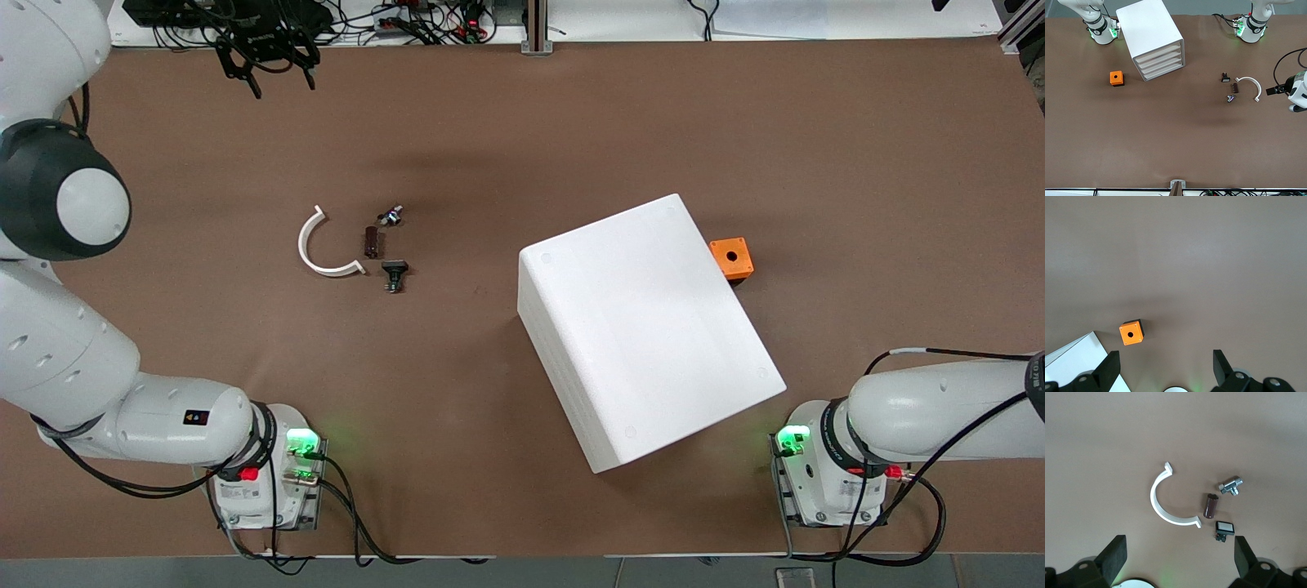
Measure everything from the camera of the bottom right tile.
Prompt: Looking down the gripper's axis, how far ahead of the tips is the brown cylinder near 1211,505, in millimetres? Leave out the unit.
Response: 303

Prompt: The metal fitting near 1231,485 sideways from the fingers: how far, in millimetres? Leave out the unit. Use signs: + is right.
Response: 107

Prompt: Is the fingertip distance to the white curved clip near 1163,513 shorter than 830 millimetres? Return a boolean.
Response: True

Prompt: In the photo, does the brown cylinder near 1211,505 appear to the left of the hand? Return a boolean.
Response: False

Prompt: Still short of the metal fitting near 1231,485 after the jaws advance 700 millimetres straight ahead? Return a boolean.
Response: False

